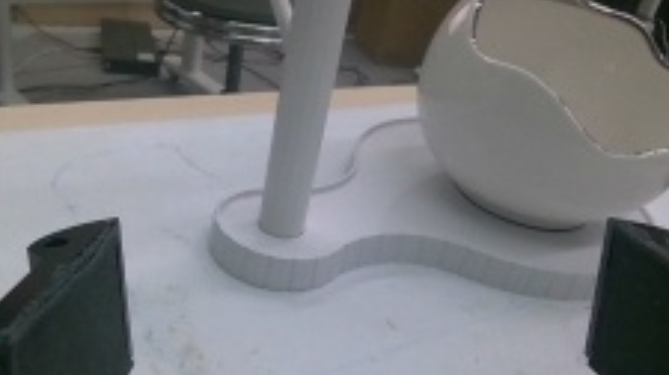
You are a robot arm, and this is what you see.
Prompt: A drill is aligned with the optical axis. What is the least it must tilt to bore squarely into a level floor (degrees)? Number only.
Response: 62

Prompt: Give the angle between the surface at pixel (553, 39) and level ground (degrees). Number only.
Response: 89

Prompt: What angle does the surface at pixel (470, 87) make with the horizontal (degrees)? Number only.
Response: 90

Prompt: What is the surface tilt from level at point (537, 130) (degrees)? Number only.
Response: 86

